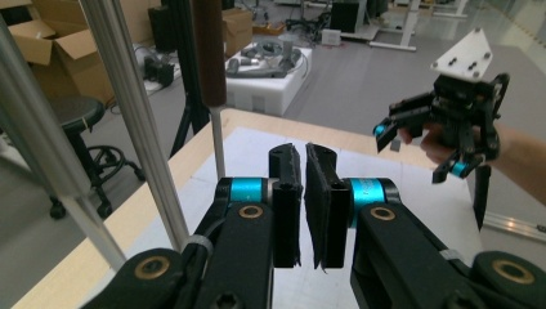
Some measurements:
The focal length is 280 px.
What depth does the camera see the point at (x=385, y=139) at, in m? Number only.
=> 0.36
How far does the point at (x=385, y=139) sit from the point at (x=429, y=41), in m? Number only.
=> 3.59
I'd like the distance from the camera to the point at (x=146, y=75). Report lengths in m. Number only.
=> 2.27
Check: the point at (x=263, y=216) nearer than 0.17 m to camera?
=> Yes.
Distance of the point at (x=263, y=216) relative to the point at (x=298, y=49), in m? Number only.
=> 2.47
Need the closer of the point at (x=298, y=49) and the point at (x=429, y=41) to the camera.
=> point at (x=298, y=49)
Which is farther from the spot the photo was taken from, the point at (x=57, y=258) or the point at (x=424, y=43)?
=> point at (x=424, y=43)
